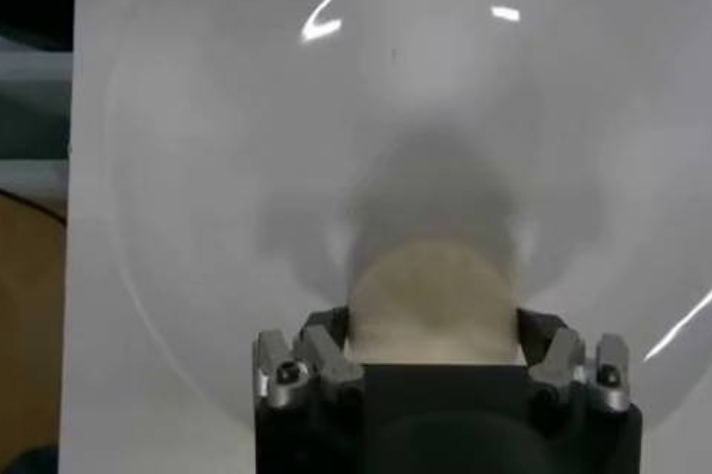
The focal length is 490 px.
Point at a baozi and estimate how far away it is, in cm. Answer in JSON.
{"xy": [429, 297], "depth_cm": 23.4}
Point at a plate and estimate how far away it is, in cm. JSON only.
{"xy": [228, 152], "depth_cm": 23.6}
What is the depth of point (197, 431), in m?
0.235
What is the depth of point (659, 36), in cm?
24.8
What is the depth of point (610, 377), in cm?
15.2
